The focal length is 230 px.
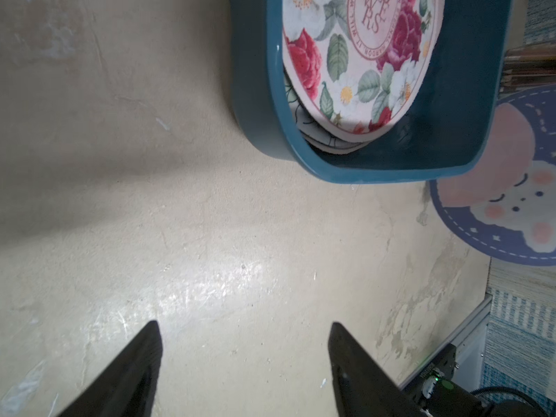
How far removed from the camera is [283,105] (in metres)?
0.093

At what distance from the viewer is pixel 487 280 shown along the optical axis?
0.579 meters

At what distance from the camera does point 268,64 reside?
0.087m

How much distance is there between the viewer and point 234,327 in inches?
7.26

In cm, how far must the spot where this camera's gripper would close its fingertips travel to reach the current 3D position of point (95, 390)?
5.6

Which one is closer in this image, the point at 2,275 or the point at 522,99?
the point at 2,275

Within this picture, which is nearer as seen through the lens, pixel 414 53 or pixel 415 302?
pixel 414 53

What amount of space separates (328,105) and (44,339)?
21.9 centimetres

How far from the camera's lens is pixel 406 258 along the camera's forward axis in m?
0.322

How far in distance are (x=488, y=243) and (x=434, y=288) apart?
0.108 m

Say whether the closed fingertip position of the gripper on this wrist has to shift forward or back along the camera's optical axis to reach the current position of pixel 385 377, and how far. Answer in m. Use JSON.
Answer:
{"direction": "back", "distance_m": 0.019}

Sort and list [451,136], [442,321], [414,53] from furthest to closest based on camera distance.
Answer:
[442,321] → [451,136] → [414,53]

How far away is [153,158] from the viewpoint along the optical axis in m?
0.132

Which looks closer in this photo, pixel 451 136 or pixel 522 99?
pixel 451 136

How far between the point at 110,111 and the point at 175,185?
0.163 ft

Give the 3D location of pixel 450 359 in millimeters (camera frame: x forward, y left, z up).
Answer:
(470, -316, -261)

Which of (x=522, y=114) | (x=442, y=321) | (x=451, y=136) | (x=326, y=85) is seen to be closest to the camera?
(x=326, y=85)

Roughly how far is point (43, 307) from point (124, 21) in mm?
148

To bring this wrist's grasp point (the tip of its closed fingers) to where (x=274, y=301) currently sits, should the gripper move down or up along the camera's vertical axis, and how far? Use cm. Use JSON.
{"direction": "down", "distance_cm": 2.6}

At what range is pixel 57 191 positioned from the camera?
0.109 m

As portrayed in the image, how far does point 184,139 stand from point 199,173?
22 millimetres

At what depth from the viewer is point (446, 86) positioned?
0.244 meters

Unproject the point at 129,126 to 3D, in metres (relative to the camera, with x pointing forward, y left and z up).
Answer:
(0.122, 0.083, 0.043)

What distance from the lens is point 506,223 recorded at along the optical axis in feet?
0.987

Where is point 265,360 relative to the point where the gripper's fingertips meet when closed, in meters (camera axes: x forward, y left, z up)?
(0.114, 0.003, -0.078)

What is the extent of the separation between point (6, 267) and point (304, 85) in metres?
0.189

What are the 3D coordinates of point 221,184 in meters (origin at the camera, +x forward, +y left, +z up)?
(0.159, 0.040, 0.016)
